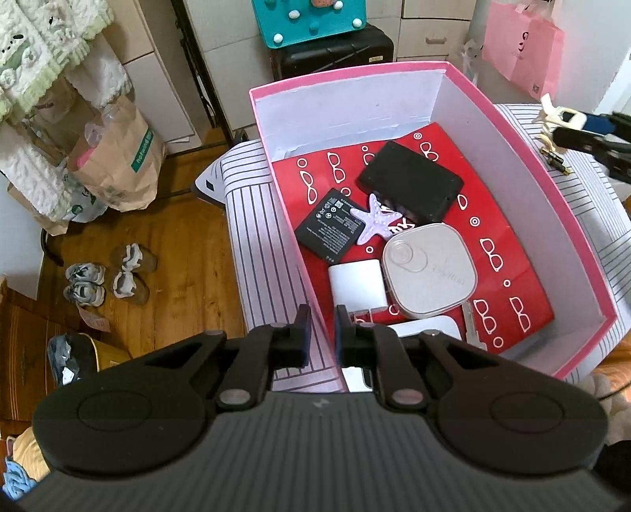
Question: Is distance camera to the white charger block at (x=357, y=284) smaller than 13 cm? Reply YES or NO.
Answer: NO.

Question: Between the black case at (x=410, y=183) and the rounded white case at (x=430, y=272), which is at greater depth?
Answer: black case

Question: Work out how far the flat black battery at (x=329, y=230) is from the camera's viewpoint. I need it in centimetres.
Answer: 26.7

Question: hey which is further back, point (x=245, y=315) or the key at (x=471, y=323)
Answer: point (x=245, y=315)

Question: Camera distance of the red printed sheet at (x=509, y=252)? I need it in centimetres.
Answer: 23.3

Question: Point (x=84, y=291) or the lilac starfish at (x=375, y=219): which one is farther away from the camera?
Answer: point (x=84, y=291)

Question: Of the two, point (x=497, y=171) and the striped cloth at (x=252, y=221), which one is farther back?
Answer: striped cloth at (x=252, y=221)

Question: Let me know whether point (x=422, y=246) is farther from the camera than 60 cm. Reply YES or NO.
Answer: NO.

